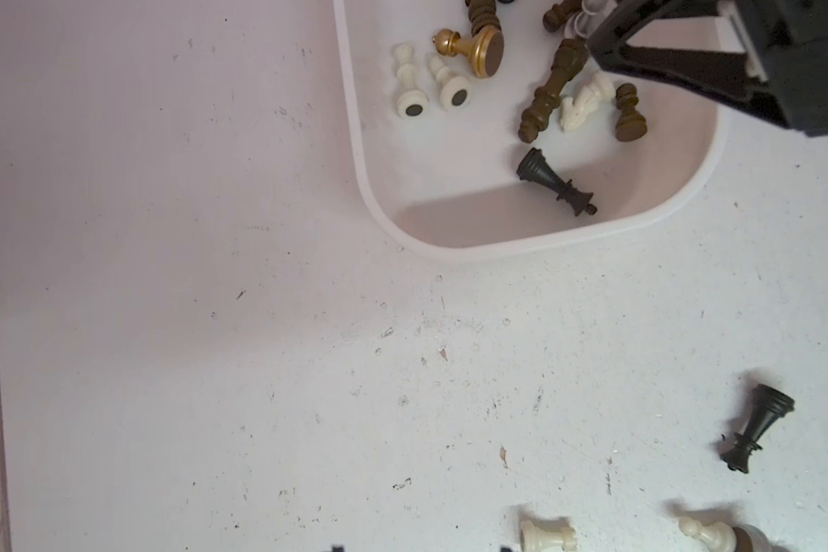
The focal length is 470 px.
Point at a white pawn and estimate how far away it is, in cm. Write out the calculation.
Position in the image: (412, 101)
Opposite edges: (409, 43), (413, 116)
Size in pixels = √((413 − 409)² + (116 − 43)²) = 73 px
True size ≈ 4.6 cm
Distance = focal length × true size ÷ size in pixels = 470 × 4.6 ÷ 73 = 29.6 cm
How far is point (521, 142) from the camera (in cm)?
27.1
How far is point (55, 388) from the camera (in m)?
0.311
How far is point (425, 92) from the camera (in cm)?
28.3
